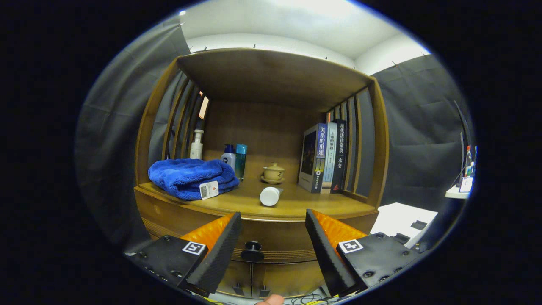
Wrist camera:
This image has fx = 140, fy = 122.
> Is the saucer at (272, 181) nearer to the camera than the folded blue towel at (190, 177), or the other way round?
folded blue towel
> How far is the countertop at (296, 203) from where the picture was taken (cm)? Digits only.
30.0
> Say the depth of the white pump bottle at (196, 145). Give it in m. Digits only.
0.461
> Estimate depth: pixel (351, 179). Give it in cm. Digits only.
40.5
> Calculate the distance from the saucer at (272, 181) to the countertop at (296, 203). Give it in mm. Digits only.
220
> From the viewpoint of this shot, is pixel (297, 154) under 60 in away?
yep
